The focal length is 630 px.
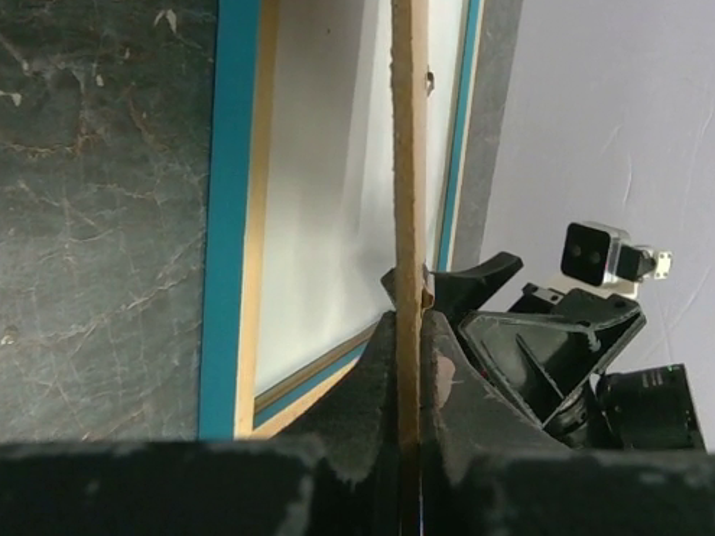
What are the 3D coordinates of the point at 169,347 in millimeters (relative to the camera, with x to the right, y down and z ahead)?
(-80, 34, 279)

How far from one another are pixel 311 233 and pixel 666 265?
10.43 inches

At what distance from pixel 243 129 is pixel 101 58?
0.214 ft

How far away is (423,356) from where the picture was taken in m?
0.11

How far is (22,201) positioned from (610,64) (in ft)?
2.39

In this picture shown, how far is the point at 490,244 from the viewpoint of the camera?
81.7 centimetres

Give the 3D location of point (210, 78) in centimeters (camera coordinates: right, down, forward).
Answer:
(-6.2, -8.0, 26.9)

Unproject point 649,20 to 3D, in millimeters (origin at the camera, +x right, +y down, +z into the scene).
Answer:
(361, -306, 729)

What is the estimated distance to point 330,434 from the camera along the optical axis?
0.267 ft

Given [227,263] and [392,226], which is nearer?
[227,263]

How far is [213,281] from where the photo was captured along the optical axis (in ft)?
0.95

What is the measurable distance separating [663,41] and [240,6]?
652mm

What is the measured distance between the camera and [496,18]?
2.160ft

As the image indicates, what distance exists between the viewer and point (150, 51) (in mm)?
237

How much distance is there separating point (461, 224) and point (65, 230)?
507mm

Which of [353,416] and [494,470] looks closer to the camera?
[494,470]

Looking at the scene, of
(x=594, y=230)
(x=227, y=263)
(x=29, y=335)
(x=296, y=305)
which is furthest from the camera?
(x=594, y=230)

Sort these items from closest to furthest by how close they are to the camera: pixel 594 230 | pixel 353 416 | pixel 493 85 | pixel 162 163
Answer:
pixel 353 416
pixel 162 163
pixel 594 230
pixel 493 85

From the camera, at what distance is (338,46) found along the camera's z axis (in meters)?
0.36

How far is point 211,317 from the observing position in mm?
294

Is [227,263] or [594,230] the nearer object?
[227,263]

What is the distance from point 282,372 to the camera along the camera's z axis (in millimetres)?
362

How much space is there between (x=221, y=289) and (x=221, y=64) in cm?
9.8
